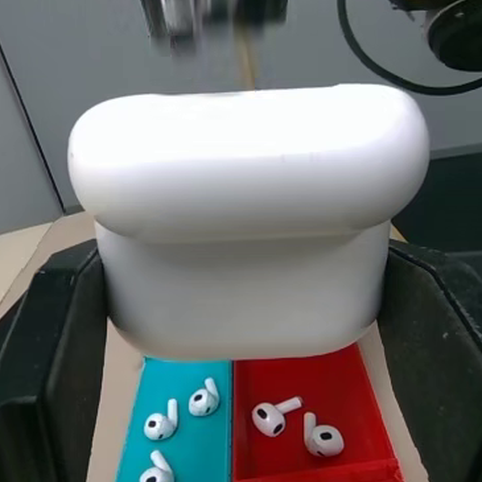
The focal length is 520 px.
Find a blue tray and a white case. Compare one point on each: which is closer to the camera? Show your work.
Blue tray: at (198, 447), depth ≈ 28.8 cm
White case: at (242, 206), depth ≈ 7.1 cm
Comparison: 7.1 < 28.8
Answer: white case
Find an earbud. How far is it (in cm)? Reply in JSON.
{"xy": [268, 417], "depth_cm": 28.1}
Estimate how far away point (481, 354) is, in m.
0.063
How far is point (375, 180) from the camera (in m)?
0.070
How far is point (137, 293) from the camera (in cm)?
8.9
